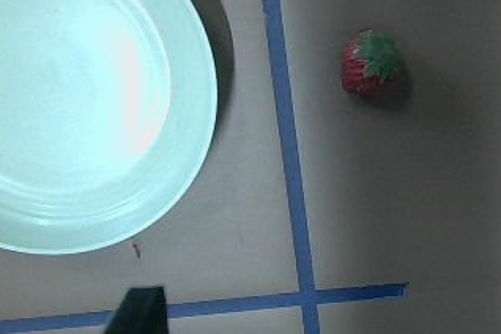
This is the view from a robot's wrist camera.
Query: Judging by the image, how wide do you think the small red strawberry is?
1. 3.3 cm 2. 10.8 cm 3. 6.0 cm 4. 1.8 cm
Result: 1
Query: what is distance of the plate to the camera
1. 88.7 cm 2. 41.2 cm
Result: 2
